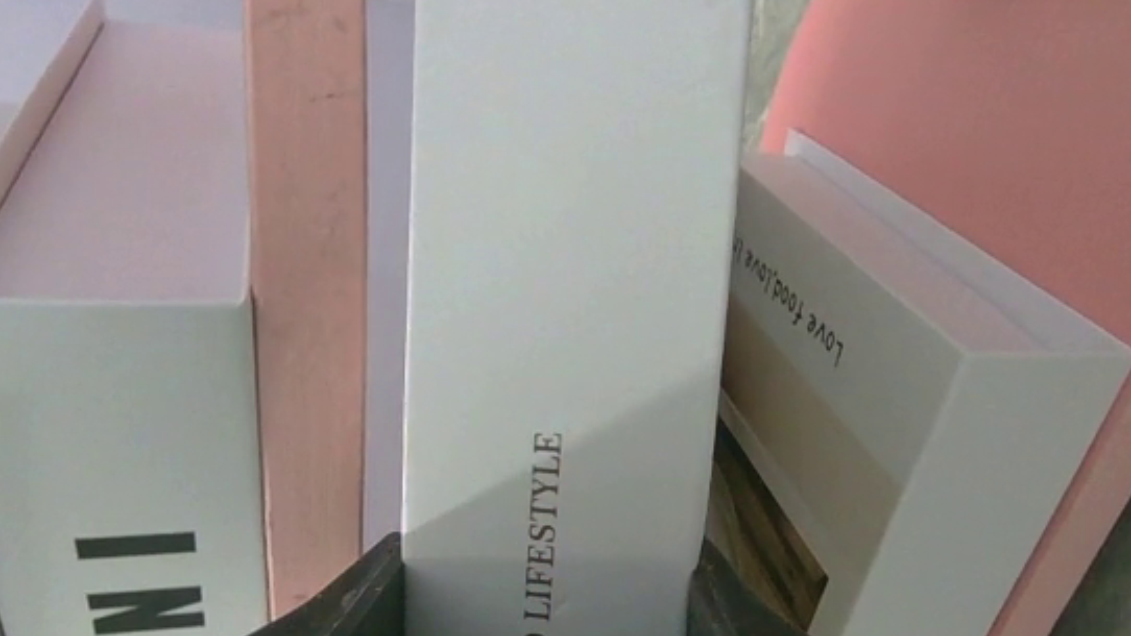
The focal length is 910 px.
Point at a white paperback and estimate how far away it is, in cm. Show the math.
Location: (576, 49)
Opposite edges: (405, 448), (707, 457)
Size in pixels = √((707 - 405)² + (457 - 448)²) = 302 px
True size ≈ 4.1 cm
Depth = focal length · true size / size in pixels = 910 · 4.1 / 302 = 12.4 cm
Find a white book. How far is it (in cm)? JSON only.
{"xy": [921, 382], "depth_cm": 17.7}
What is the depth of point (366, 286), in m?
0.127
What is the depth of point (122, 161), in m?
0.157
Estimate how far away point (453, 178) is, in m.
0.116
